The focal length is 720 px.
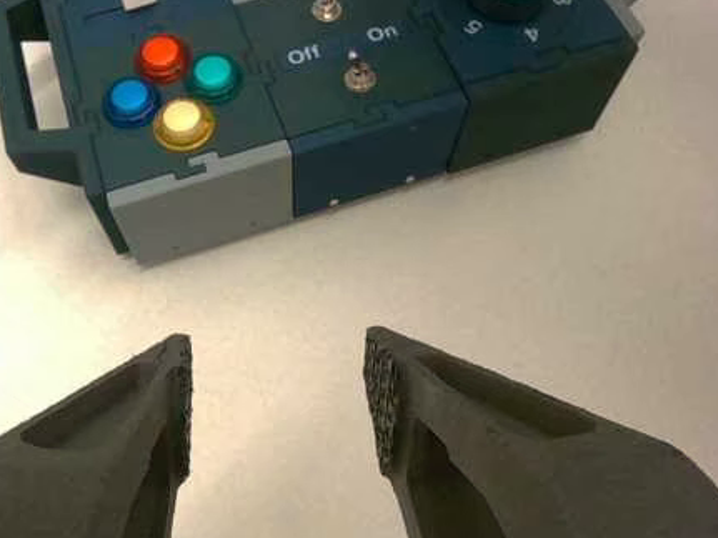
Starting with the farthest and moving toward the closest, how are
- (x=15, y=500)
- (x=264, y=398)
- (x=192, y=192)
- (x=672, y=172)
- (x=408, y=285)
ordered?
1. (x=672, y=172)
2. (x=408, y=285)
3. (x=264, y=398)
4. (x=192, y=192)
5. (x=15, y=500)

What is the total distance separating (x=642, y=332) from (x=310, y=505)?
0.212 m

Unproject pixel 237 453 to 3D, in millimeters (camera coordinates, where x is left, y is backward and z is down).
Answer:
(68, -395, 102)

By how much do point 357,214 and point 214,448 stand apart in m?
0.168

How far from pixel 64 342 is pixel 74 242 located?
0.066 meters

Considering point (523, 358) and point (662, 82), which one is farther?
point (662, 82)

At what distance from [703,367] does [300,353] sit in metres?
0.222

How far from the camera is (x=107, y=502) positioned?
7.6cm

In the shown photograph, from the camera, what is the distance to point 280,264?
1.451ft

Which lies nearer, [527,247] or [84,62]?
[84,62]

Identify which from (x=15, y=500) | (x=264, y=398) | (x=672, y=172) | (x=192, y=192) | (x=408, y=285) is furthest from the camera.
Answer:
(x=672, y=172)

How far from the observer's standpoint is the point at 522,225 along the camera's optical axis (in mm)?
465

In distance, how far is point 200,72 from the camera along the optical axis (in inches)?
14.95

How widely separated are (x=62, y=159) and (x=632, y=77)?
14.84 inches

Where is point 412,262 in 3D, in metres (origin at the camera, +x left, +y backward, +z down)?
(-0.030, -0.449, -0.004)

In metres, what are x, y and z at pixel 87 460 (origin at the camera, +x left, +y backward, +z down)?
(0.032, -0.082, 0.023)

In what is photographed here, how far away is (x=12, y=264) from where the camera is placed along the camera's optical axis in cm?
42.7

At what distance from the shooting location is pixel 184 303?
427 mm

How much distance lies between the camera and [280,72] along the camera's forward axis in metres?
0.394

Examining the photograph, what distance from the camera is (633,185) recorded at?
48.2 centimetres

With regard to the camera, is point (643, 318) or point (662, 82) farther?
point (662, 82)

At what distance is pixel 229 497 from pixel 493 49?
283 millimetres

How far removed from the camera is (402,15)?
415mm
